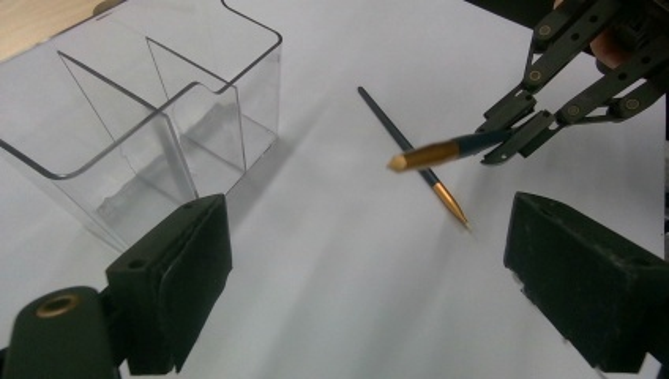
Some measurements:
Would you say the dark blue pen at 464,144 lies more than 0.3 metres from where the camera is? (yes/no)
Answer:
No
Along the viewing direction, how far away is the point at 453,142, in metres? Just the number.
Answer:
0.109
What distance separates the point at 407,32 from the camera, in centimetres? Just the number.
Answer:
35.3
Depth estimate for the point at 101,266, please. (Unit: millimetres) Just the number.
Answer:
194
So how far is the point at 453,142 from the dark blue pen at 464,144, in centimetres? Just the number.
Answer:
0.9
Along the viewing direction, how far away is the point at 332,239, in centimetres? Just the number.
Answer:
22.4
